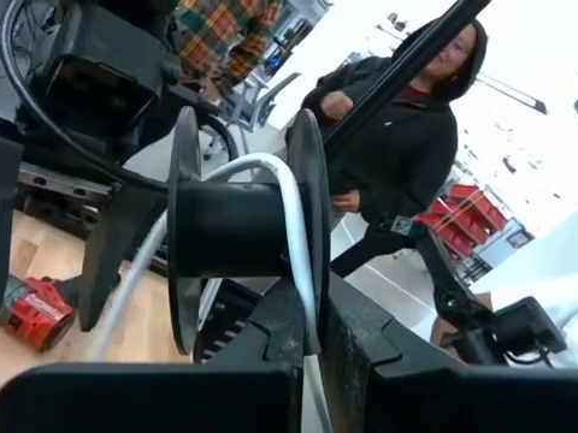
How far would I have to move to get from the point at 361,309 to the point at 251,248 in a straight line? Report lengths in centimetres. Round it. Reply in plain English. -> About 5 cm.
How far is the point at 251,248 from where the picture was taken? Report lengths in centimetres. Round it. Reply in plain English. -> The depth is 12 cm.
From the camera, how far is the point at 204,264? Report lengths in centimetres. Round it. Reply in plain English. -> 12 cm or so.
